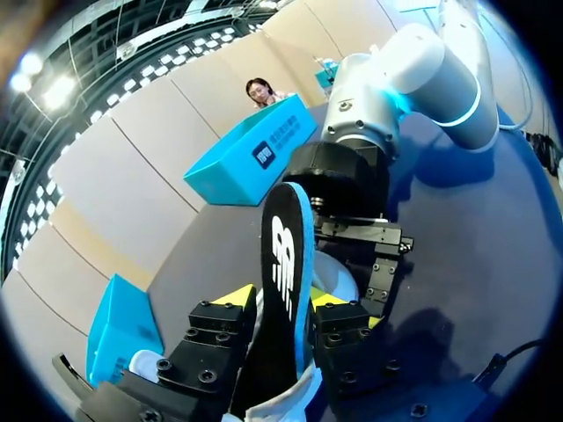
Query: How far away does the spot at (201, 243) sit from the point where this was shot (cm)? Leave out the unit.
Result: 47.8
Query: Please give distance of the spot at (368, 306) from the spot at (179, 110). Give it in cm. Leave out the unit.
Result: 215.6
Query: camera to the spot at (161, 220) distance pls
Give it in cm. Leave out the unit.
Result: 151.7
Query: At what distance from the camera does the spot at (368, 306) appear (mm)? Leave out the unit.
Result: 122
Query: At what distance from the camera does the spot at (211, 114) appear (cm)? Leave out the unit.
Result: 181.8
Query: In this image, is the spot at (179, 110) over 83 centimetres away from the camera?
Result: Yes
